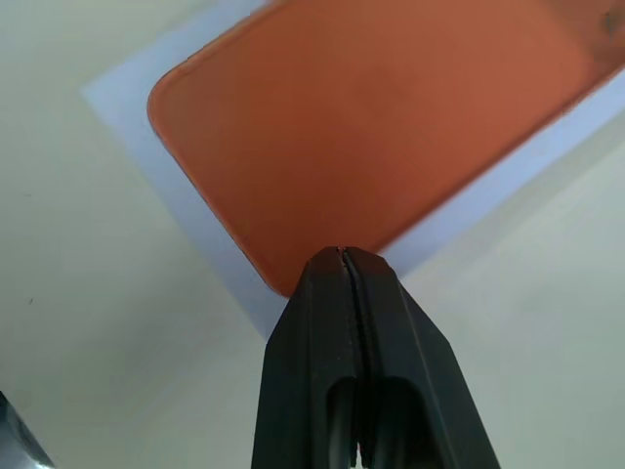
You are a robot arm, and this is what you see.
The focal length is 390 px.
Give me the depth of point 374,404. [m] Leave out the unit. 0.06
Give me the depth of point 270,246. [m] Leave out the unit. 0.10
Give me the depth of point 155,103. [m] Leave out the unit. 0.10
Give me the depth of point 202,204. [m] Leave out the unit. 0.11
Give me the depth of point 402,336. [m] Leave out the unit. 0.06
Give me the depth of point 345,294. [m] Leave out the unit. 0.07
